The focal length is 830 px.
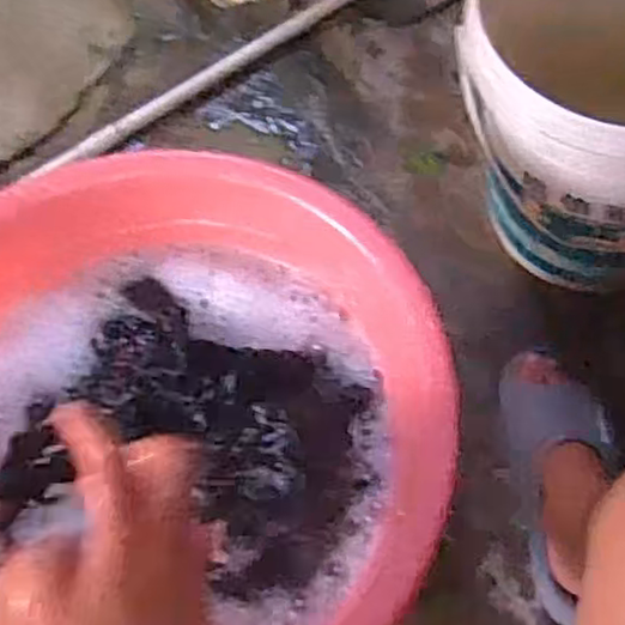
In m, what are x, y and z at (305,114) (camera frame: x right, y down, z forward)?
(-0.005, -0.268, 1.109)

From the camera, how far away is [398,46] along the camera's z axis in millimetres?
1116

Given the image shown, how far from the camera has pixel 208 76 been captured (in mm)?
1142

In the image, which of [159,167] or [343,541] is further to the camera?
[159,167]

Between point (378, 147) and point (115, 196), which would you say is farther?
point (378, 147)

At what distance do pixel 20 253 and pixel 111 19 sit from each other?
0.608 meters

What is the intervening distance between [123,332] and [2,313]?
0.098 meters

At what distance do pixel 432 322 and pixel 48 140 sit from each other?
2.370 ft

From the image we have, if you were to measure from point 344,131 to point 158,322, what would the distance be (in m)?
0.465

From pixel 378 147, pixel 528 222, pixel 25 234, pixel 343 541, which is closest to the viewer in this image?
pixel 343 541

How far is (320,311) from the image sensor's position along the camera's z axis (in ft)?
2.376

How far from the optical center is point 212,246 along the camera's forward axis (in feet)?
2.488

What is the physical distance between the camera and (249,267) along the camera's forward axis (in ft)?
2.472

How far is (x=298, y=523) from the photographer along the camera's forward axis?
0.660m

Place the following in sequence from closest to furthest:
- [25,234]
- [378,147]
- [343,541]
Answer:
[343,541]
[25,234]
[378,147]

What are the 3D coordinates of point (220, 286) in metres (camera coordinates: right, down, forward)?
(-0.077, -0.025, 0.751)

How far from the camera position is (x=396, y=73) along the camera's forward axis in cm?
109.9

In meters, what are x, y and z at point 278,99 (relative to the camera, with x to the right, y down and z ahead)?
(-0.043, -0.290, 1.124)

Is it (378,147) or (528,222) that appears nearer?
(528,222)

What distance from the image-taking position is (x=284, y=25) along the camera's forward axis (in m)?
1.177

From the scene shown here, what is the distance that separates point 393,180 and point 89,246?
43.5 cm

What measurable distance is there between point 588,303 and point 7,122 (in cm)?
79.2

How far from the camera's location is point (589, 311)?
96.5cm
